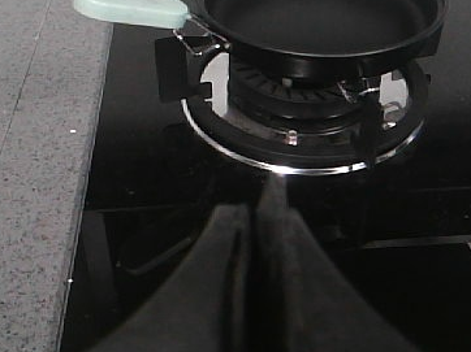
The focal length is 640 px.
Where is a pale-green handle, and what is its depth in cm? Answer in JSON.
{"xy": [121, 5], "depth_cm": 34.4}
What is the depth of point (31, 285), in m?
0.340
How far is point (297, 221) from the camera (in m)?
0.106
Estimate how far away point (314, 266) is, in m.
0.091
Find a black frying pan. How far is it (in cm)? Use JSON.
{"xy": [323, 12], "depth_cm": 46.2}
